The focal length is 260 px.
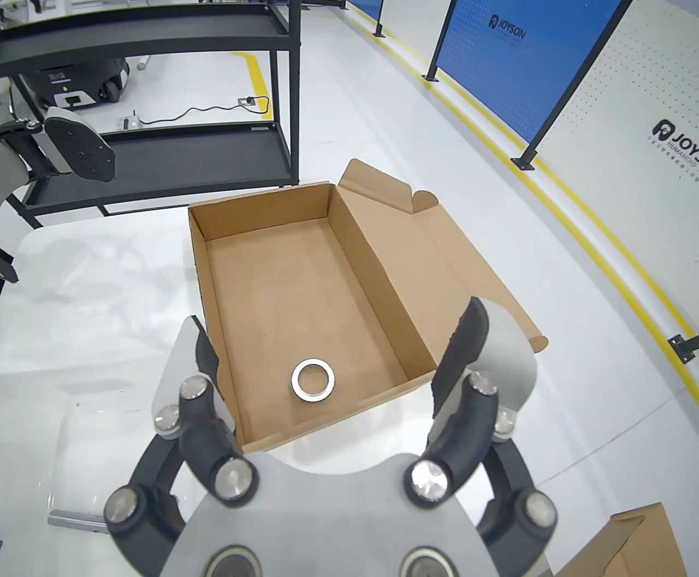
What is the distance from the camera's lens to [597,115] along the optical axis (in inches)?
45.83

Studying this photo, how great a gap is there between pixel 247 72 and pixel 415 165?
58.58 inches

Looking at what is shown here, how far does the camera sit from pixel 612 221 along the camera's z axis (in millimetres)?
1230

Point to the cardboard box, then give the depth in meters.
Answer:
(283, 295), 0.376 meters

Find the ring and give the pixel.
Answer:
(313,378)

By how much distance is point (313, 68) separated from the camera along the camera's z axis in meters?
2.00

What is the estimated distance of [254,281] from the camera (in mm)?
383

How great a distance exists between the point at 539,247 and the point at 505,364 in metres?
1.48

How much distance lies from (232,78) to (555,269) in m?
2.32

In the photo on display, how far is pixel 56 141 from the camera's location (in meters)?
0.18

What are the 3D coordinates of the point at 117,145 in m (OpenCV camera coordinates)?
(-0.731, -0.474, 0.814)

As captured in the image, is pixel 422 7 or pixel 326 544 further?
pixel 422 7

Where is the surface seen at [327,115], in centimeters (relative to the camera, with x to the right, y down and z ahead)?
(-10.1, -110.8, 163.1)

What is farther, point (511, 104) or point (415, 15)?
point (415, 15)

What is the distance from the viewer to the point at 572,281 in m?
1.16

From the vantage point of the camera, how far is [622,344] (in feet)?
3.36

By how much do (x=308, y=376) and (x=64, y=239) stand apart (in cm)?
42.5

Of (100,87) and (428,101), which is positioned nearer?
(100,87)

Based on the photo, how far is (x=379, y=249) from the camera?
14.07 inches
